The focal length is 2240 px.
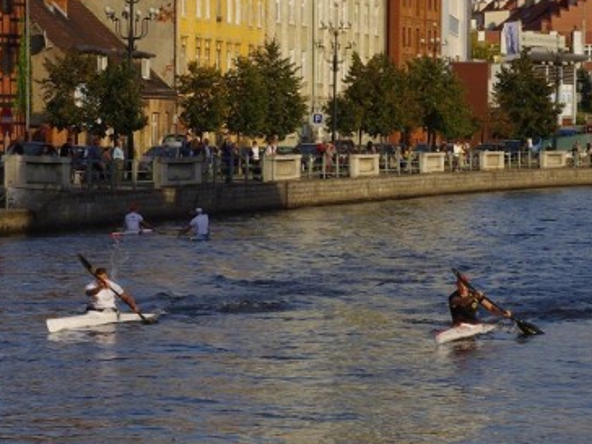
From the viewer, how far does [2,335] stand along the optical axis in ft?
133

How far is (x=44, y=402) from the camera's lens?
32.6m

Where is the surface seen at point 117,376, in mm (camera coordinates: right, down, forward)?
(-2830, 2455, 35648)

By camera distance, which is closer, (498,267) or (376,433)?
(376,433)

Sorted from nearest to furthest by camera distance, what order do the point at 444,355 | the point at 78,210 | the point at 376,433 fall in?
the point at 376,433 → the point at 444,355 → the point at 78,210

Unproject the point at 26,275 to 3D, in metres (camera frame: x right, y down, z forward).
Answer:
(-6.25, 1.25, 52.05)

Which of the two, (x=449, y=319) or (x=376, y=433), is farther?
(x=449, y=319)

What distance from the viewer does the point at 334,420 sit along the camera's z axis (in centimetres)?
3151

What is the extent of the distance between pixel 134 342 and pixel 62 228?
27.9 m

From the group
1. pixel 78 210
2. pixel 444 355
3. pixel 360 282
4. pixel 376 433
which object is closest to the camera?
pixel 376 433

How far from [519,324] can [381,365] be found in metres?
5.25

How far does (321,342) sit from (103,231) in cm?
2879

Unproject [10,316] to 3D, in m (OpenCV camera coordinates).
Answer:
(-5.58, 1.85, 43.82)

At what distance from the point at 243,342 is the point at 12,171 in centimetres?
2855

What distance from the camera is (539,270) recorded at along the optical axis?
5873cm

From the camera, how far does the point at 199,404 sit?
32608mm

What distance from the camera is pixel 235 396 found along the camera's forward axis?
110 feet

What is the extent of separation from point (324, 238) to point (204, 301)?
2165 centimetres

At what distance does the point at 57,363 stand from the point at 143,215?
122ft

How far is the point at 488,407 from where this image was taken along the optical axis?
3295 centimetres

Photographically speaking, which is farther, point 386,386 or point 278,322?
point 278,322

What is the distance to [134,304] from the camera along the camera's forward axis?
143ft

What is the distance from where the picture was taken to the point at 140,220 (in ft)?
217
